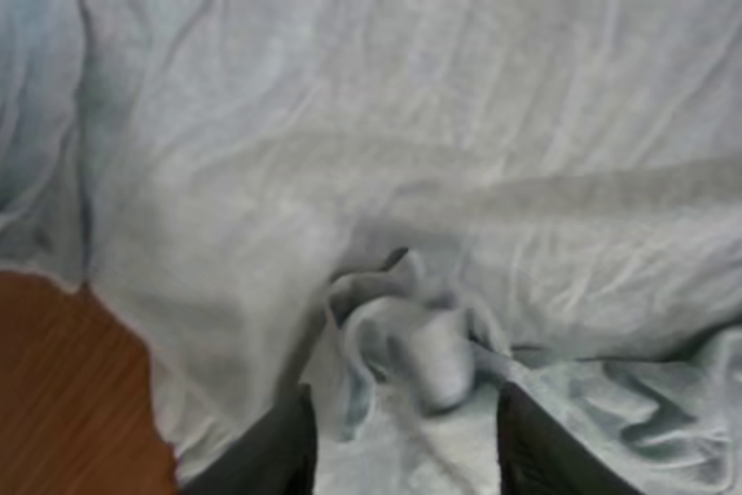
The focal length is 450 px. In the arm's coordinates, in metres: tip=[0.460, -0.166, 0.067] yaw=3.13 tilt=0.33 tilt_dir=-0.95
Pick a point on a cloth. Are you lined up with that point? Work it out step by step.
Cloth: at (587, 146)
Spot straight below the gripper: (439, 321)
Offset right in the image ~ 0.044 m
Offset up in the image ~ 0.058 m
Image right, in the arm's axes = (cos(yaw), sin(yaw)) = (cos(3.13), sin(3.13)) = (-1.000, 0.012)
Image up, in the arm's axes = (-sin(yaw), cos(yaw)) = (-0.012, -1.000)
Move = offset right * image right + offset up * image up = 0.044 * (-1.000, 0.012) + 0.058 * (-0.012, -1.000) = (-0.045, -0.057) m
New position = tip + move = (0.460, -0.166) + (-0.045, -0.057) = (0.415, -0.223) m
Length of the move = sqrt((-0.045)**2 + (-0.057)**2) = 0.073 m
Lined up (within 0.02 m)? 0.073 >= 0.02, so no
